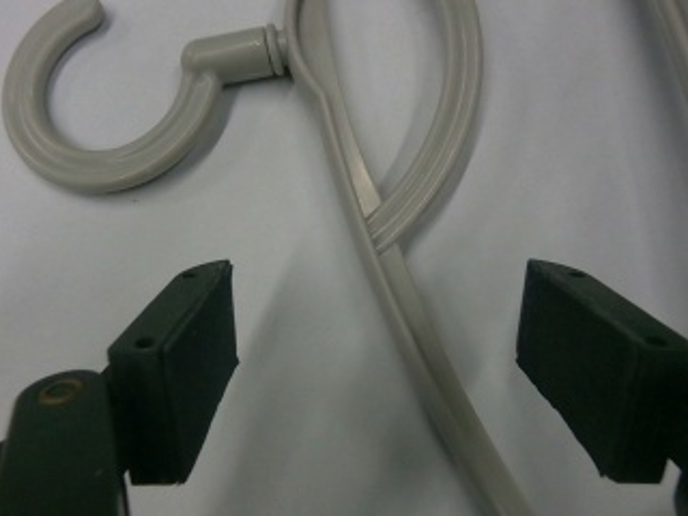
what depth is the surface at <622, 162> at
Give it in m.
About 0.129m

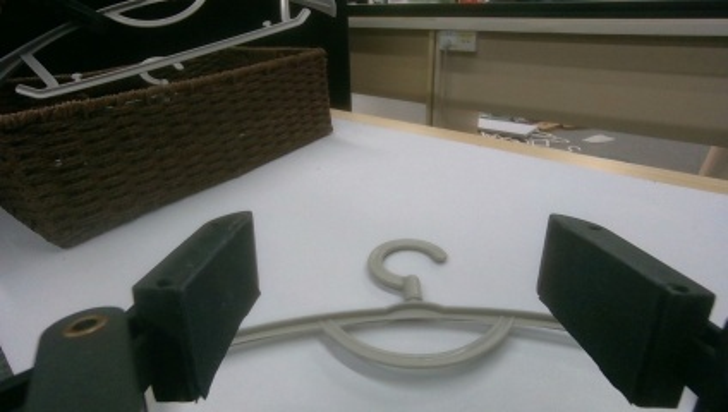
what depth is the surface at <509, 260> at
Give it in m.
About 0.294m

